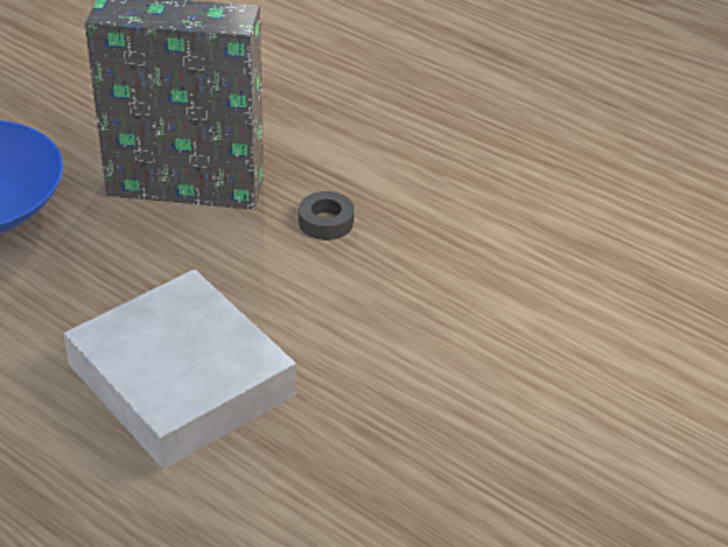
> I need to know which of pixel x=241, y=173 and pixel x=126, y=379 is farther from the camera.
pixel x=241, y=173
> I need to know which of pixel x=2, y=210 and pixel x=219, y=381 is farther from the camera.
pixel x=2, y=210
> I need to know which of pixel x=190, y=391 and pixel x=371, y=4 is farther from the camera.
pixel x=371, y=4
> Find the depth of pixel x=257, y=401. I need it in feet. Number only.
3.7
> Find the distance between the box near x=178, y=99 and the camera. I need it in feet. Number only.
4.2
